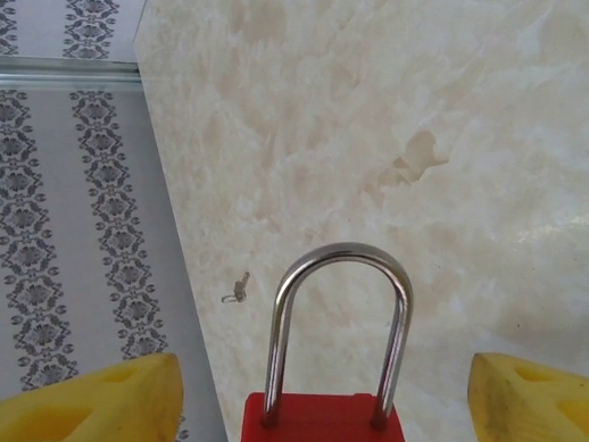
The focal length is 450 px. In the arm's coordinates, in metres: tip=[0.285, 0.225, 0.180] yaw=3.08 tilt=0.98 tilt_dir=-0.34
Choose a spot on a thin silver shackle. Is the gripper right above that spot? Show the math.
Thin silver shackle: at (401, 324)
Where the gripper would land: (399, 345)
Offset right in the picture ≈ 0.000 m
Offset up in the picture ≈ 0.005 m
Picture right, in the arm's axes = (cos(yaw), sin(yaw)) = (cos(3.08), sin(3.08)) = (-0.998, 0.062)
Picture up, in the arm's axes = (-sin(yaw), cos(yaw)) = (-0.062, -0.998)
Move = offset right · picture right + offset up · picture up = 0.000 · (-0.998, 0.062) + 0.005 · (-0.062, -0.998) = (0.000, -0.005) m
Goal = tip + move = (0.285, 0.225) + (0.000, -0.005) = (0.285, 0.220) m
Length of the move = √(0.000² + (-0.005)²) = 0.005 m
Lined up (within 0.02 m)? 0.005 < 0.02, so yes
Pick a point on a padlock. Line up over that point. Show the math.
Padlock: at (295, 434)
Where the gripper would land: (399, 345)
Offset right in the picture ≈ -0.011 m
Offset up in the picture ≈ -0.022 m
Picture right, in the arm's axes = (cos(yaw), sin(yaw)) = (cos(3.08), sin(3.08)) = (-0.998, 0.062)
Picture up, in the arm's axes = (-sin(yaw), cos(yaw)) = (-0.062, -0.998)
Move = offset right · picture right + offset up · picture up = -0.011 · (-0.998, 0.062) + (-0.022) · (-0.062, -0.998) = (0.012, 0.021) m
Goal = tip + move = (0.285, 0.225) + (0.012, 0.021) = (0.297, 0.246) m
Length of the move = √(0.012² + 0.021²) = 0.024 m
Lined up already (within 0.02 m)? 0.024 ≥ 0.02, so no
